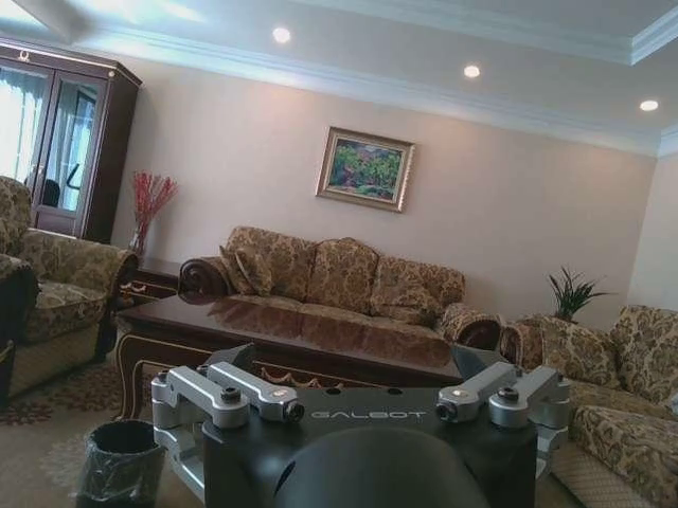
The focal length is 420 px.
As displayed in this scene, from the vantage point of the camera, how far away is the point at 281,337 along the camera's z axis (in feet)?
5.852

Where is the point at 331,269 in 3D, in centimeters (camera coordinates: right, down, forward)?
(-2.5, 10.8, 348.4)

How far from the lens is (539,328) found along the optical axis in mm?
2577

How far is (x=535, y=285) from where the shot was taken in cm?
374.4

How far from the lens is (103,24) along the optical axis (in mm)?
3732

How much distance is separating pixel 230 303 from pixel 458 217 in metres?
2.298

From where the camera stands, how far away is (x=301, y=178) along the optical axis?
12.388 ft

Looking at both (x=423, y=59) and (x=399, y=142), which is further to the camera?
(x=399, y=142)

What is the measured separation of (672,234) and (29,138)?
212.90 inches

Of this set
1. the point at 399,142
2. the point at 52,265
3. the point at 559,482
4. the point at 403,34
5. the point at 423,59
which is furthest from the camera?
the point at 399,142

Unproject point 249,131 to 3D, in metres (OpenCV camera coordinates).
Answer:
(-0.770, -1.139, 3.774)

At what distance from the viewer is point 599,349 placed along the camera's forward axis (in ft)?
7.853

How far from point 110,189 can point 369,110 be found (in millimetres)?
2408

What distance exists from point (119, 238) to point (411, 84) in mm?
3016

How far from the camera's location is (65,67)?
3.345m

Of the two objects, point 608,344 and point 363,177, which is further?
point 363,177

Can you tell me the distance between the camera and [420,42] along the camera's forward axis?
304.3cm

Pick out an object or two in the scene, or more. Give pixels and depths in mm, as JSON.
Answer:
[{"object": "glossy desk", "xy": [319, 333], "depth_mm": 2010}]
